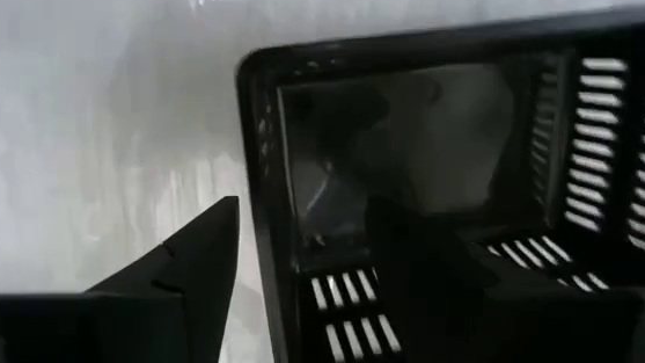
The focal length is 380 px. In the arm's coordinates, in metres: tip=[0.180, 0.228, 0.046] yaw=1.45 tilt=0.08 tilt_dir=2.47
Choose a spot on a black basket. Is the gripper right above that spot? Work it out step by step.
Black basket: at (555, 216)
Going straight down, the gripper lands at: (297, 160)
Gap right in the image ≈ 0.127 m
Gap up in the image ≈ -0.032 m
Image right, in the arm's axes = (cos(yaw), sin(yaw)) = (cos(1.45), sin(1.45)) = (0.121, 0.993)
Image up, in the arm's axes = (-sin(yaw), cos(yaw)) = (-0.993, 0.121)
Move = gap right × image right + gap up × image up = 0.127 × (0.121, 0.993) + (-0.032) × (-0.993, 0.121) = (0.047, 0.122) m
Goal = tip + move = (0.180, 0.228) + (0.047, 0.122) = (0.227, 0.350) m
Distance to move = √(0.047² + 0.122²) = 0.131 m
Lined up (within 0.02 m)? 0.131 ≥ 0.02, so no
